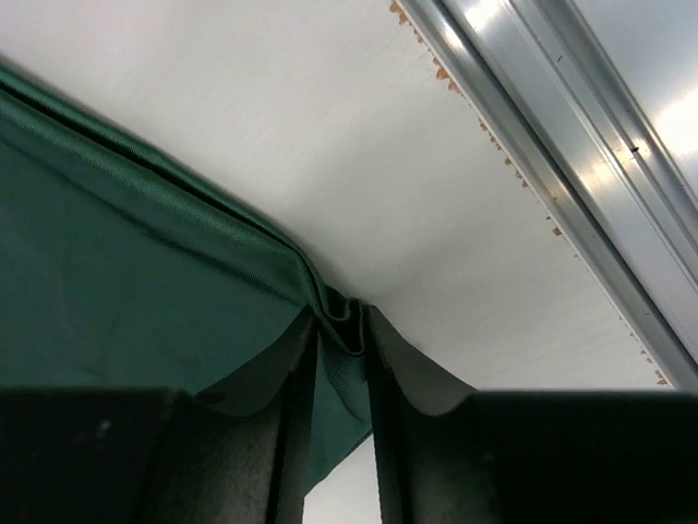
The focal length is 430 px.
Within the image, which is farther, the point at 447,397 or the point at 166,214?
the point at 166,214

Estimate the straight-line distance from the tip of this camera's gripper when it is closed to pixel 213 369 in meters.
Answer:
0.07

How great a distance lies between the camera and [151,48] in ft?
0.41

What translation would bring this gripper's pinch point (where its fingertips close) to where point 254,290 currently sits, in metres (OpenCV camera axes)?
(-0.031, -0.009, 0.006)

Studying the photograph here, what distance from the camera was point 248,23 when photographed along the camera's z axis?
0.11 m

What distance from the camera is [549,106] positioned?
0.10 m

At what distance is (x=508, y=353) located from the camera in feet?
0.45

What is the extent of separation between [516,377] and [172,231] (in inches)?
5.07

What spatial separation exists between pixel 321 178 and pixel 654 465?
0.11m

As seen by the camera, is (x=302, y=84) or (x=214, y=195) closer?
(x=302, y=84)

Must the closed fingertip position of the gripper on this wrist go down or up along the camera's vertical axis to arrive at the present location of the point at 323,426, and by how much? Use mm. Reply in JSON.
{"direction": "down", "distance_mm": 49}

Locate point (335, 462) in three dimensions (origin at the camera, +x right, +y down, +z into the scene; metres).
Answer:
(-0.006, 0.087, 0.188)

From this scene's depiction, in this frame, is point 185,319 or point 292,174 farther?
point 185,319

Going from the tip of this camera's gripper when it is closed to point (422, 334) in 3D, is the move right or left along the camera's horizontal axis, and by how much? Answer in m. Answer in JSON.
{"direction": "right", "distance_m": 0.028}

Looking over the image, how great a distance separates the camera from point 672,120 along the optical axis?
0.09 meters

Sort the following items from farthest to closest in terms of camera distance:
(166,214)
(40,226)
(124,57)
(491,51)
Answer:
(40,226) > (166,214) > (124,57) > (491,51)

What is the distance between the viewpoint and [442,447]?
40 mm

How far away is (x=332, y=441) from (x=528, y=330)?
0.319 feet

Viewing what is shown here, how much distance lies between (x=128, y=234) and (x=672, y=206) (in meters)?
0.17

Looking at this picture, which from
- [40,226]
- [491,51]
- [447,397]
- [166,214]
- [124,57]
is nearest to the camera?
[447,397]

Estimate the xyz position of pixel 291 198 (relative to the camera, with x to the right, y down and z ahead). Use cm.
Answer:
(-1.8, -2.1, 13.5)

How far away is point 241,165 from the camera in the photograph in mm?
134

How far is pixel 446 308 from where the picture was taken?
137mm

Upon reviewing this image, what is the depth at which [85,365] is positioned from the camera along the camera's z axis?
0.22m

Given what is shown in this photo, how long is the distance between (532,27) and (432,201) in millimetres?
47

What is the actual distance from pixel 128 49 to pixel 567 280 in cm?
14.5

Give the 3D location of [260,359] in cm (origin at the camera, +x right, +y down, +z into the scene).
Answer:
(-2.0, 2.2, 9.7)
